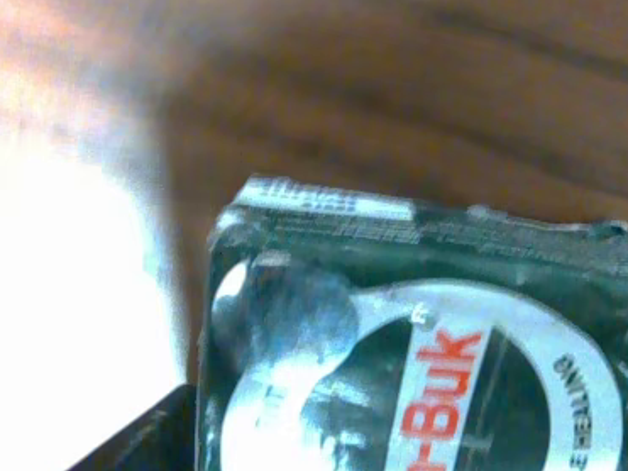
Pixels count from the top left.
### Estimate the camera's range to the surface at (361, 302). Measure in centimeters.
About 6.9 cm.

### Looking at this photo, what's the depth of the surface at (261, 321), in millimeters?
About 71 mm.

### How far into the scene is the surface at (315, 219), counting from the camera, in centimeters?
About 7.5 cm.

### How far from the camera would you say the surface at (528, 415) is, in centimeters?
About 7.1 cm.

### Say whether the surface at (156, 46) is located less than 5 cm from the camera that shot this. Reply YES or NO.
NO.

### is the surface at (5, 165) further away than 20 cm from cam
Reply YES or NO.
NO.

